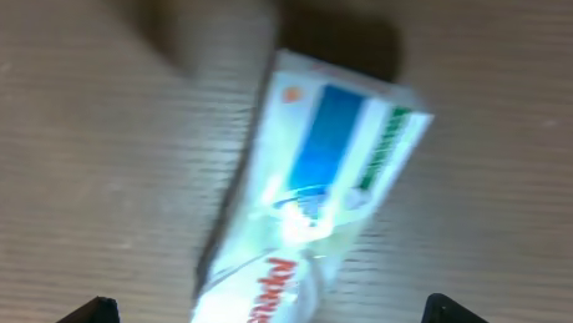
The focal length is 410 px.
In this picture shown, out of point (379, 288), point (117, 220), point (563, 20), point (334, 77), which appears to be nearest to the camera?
point (334, 77)

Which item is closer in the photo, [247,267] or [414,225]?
[247,267]

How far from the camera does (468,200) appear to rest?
179mm

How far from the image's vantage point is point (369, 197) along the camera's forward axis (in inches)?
5.59

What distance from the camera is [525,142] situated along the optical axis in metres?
0.17

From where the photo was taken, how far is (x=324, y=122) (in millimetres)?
129

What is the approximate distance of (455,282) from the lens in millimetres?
199

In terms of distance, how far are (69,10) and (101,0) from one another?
0.042 ft

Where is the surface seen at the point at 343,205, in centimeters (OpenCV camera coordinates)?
(1.9, 1.5, 14.2)

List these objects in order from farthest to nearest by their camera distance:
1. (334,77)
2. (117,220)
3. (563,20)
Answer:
(117,220)
(563,20)
(334,77)

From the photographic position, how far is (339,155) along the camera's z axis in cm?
13.4

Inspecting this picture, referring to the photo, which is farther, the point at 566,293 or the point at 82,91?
the point at 566,293

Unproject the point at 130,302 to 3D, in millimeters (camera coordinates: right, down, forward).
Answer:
(-80, 72, 200)

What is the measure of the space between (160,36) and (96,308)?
0.10 metres

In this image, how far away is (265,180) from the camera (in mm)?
141

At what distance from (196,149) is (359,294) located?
0.356ft

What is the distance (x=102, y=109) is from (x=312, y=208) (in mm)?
90

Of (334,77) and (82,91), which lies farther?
(82,91)

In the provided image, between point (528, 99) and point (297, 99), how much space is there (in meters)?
0.10

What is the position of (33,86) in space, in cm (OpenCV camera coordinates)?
(-9.8, -2.9, 15.0)

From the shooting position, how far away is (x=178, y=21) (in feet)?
0.47

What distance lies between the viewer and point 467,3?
144 millimetres
